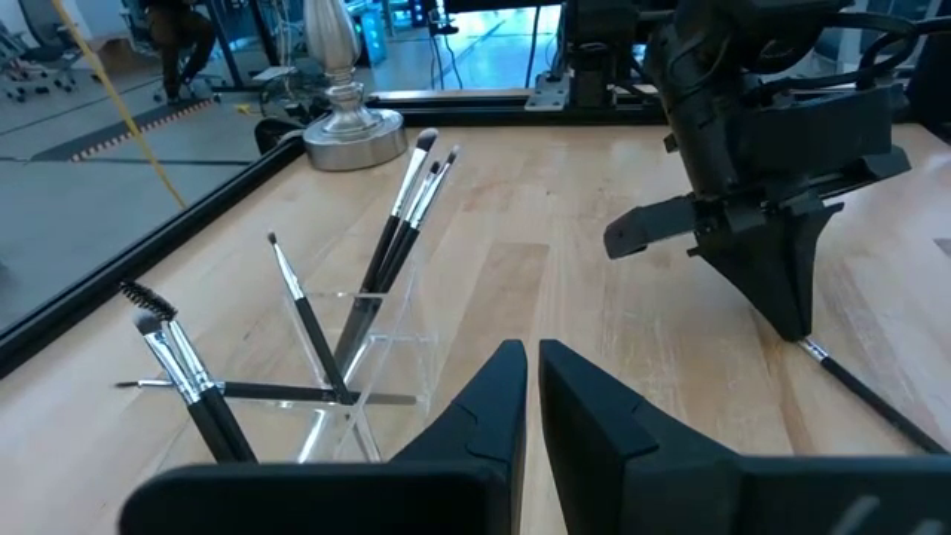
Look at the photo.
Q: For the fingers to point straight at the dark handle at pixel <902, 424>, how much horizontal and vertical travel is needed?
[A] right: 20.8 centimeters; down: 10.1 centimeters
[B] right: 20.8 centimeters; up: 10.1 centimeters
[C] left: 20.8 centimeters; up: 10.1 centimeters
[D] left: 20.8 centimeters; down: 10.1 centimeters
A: [A] right: 20.8 centimeters; down: 10.1 centimeters
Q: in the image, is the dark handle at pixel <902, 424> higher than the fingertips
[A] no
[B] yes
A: [A] no
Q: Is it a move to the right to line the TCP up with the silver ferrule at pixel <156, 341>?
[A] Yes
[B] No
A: [B] No
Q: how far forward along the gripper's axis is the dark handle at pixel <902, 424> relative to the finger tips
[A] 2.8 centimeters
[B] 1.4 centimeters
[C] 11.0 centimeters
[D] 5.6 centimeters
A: [C] 11.0 centimeters
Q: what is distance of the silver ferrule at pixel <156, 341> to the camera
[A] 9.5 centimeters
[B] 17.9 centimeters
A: [B] 17.9 centimeters
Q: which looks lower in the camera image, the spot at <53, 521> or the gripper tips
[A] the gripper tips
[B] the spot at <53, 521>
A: [B] the spot at <53, 521>
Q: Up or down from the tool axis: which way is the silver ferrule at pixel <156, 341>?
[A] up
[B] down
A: [B] down
